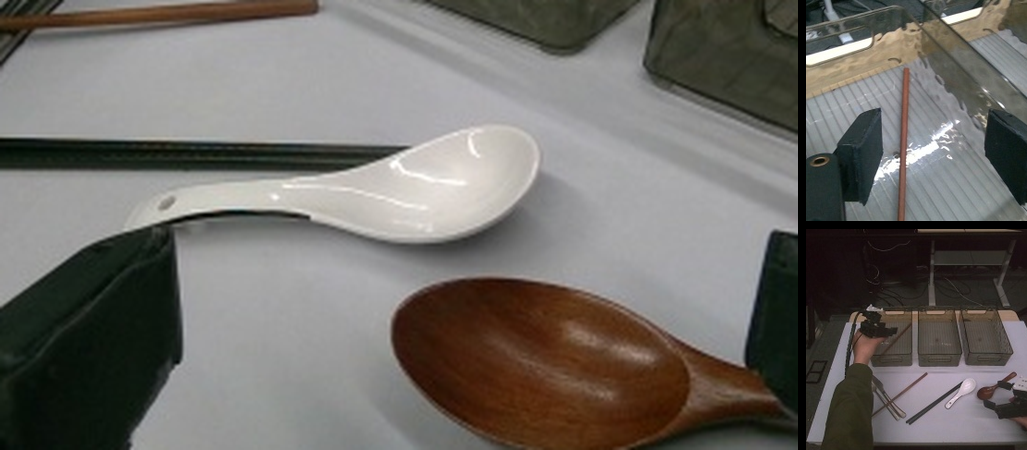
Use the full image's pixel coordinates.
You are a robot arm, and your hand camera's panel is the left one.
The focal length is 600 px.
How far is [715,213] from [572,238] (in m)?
0.041

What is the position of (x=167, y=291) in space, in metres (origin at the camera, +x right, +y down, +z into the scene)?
(-0.031, 0.009, 0.081)

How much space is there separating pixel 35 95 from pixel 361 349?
0.211 meters

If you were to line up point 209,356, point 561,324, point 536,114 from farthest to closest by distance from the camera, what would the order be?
point 536,114 → point 209,356 → point 561,324

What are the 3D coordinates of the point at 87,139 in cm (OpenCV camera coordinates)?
(-12.1, -3.4, 23.3)

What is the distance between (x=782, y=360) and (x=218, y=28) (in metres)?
0.272

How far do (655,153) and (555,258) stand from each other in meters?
0.053

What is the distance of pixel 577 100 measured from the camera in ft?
0.690

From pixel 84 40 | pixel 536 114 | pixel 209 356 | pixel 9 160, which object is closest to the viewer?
pixel 209 356

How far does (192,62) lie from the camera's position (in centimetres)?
26.7

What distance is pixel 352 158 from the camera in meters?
0.202

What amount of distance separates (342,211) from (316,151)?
0.040m

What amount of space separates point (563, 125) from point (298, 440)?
0.130 metres

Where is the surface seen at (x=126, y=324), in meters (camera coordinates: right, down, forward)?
(-0.032, 0.012, 0.072)

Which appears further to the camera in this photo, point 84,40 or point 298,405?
point 84,40

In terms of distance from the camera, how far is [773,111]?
18.3cm

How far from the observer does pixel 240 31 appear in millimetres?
279

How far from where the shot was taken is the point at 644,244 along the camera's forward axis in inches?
6.51

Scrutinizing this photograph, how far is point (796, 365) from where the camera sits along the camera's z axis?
0.077m

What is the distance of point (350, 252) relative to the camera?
7.04 inches

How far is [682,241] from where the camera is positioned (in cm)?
16.4

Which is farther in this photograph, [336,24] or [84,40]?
[84,40]

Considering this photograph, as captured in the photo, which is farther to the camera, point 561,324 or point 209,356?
point 209,356
